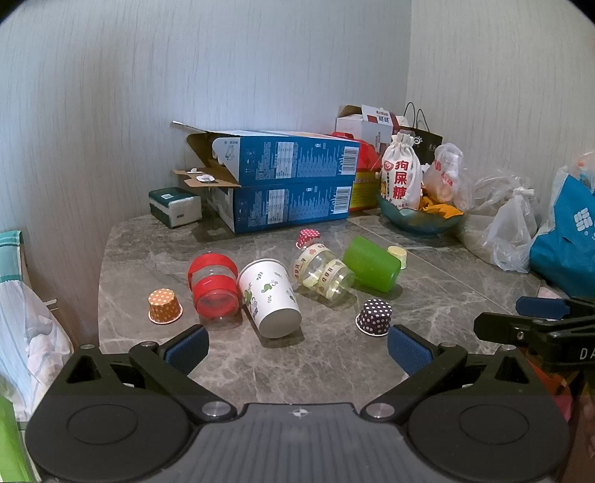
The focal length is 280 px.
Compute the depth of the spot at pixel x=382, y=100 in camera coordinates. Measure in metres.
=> 0.933 m
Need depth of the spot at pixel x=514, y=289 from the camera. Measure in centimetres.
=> 45.6 cm
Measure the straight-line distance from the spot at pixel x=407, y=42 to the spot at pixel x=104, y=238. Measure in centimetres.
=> 136.0 cm
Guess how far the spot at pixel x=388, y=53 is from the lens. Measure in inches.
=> 32.7 in
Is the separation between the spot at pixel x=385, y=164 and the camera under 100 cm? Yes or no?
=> yes
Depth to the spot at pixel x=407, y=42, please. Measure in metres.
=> 0.844 m
